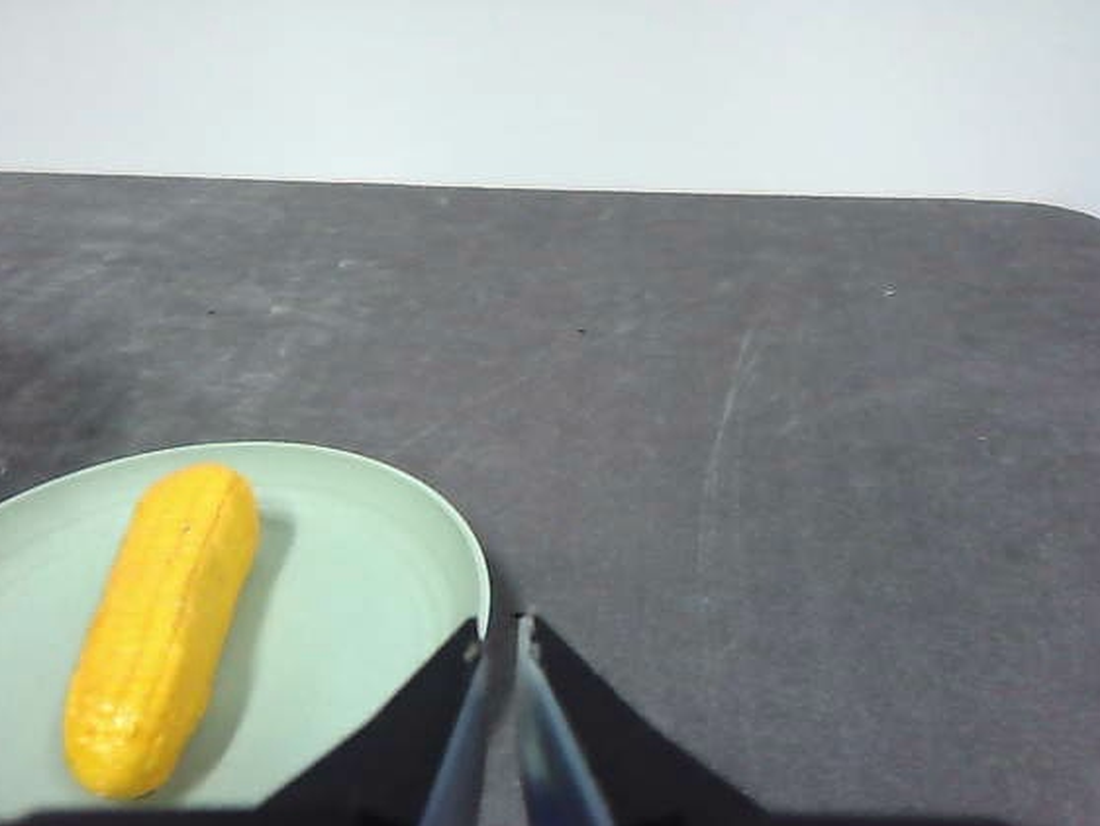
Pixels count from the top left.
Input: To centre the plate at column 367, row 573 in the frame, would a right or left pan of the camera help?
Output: Left
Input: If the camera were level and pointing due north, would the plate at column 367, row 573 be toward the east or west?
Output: West
